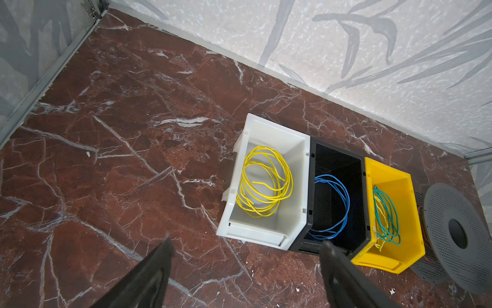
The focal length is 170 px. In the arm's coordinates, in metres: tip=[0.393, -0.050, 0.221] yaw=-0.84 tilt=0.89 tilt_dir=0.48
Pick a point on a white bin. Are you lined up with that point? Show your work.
White bin: at (274, 231)
Spot straight below the gripper: (204, 236)
Offset right in the image: about 0.104 m
Offset up in the image: about 0.007 m
Image right, in the arm's axes = (cos(yaw), sin(yaw)) = (cos(-0.84), sin(-0.84)) = (0.667, -0.745)
Image up, in the arm's axes = (-sin(yaw), cos(yaw)) = (0.745, 0.667)
Move = offset right * image right + offset up * image up = 0.104 * (0.667, -0.745) + 0.007 * (0.745, 0.667) = (0.075, -0.073) m
Goal = tip + move = (0.393, -0.050) + (0.075, -0.073) = (0.468, -0.123) m
Distance to move = sqrt(0.075^2 + (-0.073)^2) = 0.105 m
Lined up (within 0.02 m)? 0.105 >= 0.02, so no
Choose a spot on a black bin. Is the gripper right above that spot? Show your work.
Black bin: at (332, 161)
Spot straight below the gripper: (204, 236)
Offset right in the image: about 0.241 m
Offset up in the image: about 0.131 m
Image right, in the arm's axes = (cos(yaw), sin(yaw)) = (cos(-0.84), sin(-0.84)) = (0.667, -0.745)
Image up, in the arm's axes = (-sin(yaw), cos(yaw)) = (0.745, 0.667)
Move = offset right * image right + offset up * image up = 0.241 * (0.667, -0.745) + 0.131 * (0.745, 0.667) = (0.258, -0.092) m
Goal = tip + move = (0.393, -0.050) + (0.258, -0.092) = (0.651, -0.142) m
Distance to move = sqrt(0.258^2 + (-0.092)^2) = 0.274 m
Lined up (within 0.02 m)? 0.274 >= 0.02, so no
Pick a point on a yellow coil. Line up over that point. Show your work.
Yellow coil: at (286, 190)
Spot straight below the gripper: (204, 236)
Offset right in the image: about 0.124 m
Offset up in the image: about 0.066 m
Image right, in the arm's axes = (cos(yaw), sin(yaw)) = (cos(-0.84), sin(-0.84)) = (0.667, -0.745)
Image up, in the arm's axes = (-sin(yaw), cos(yaw)) = (0.745, 0.667)
Move = offset right * image right + offset up * image up = 0.124 * (0.667, -0.745) + 0.066 * (0.745, 0.667) = (0.132, -0.048) m
Goal = tip + move = (0.393, -0.050) + (0.132, -0.048) = (0.525, -0.098) m
Distance to move = sqrt(0.132^2 + (-0.048)^2) = 0.140 m
Already lined up (within 0.02 m)? 0.140 >= 0.02, so no
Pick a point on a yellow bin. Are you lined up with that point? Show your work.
Yellow bin: at (397, 257)
Spot straight below the gripper: (204, 236)
Offset right in the image: about 0.367 m
Offset up in the image: about -0.037 m
Image right, in the arm's axes = (cos(yaw), sin(yaw)) = (cos(-0.84), sin(-0.84)) = (0.667, -0.745)
Image up, in the arm's axes = (-sin(yaw), cos(yaw)) = (0.745, 0.667)
Move = offset right * image right + offset up * image up = 0.367 * (0.667, -0.745) + (-0.037) * (0.745, 0.667) = (0.217, -0.298) m
Goal = tip + move = (0.393, -0.050) + (0.217, -0.298) = (0.610, -0.348) m
Distance to move = sqrt(0.217^2 + (-0.298)^2) = 0.369 m
Lined up (within 0.02 m)? 0.369 >= 0.02, so no
